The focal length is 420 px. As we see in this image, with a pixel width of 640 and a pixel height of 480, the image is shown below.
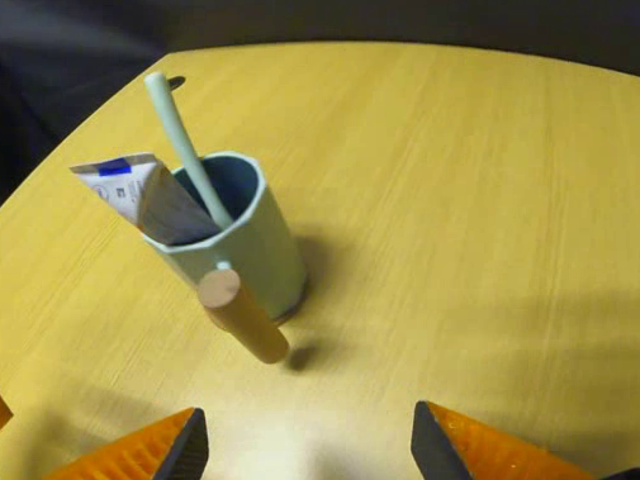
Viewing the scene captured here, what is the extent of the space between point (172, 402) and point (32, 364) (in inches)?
6.57

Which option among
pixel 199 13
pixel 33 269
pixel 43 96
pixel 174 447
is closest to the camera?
pixel 174 447

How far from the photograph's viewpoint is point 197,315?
29.9 centimetres

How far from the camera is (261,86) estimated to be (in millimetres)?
502

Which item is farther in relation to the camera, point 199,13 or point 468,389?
point 199,13

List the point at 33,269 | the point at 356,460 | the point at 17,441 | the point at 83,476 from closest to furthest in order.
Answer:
the point at 83,476
the point at 356,460
the point at 17,441
the point at 33,269

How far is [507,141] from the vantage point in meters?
0.349

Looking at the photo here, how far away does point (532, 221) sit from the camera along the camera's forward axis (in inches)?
11.36

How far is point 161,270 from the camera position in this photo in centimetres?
33.5

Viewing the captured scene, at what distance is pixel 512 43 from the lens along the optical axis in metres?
0.430

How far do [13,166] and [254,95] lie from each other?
2.181ft

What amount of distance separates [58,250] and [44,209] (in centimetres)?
10.4

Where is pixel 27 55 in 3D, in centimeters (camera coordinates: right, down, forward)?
(-58.3, -43.2, 58.9)

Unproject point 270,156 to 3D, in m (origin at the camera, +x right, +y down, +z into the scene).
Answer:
(-0.049, -0.095, 0.400)

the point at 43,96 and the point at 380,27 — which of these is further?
the point at 43,96

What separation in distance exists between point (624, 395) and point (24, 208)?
2.206 ft

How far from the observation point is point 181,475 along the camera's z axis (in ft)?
0.339

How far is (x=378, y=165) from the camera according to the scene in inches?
14.27

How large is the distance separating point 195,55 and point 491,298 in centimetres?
64.9

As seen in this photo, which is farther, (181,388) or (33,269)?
(33,269)

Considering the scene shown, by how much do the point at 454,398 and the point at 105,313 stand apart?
0.287 metres

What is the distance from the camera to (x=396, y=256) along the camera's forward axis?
29.7 centimetres

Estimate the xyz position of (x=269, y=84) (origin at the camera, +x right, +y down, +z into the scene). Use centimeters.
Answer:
(-6.5, -23.3, 50.2)
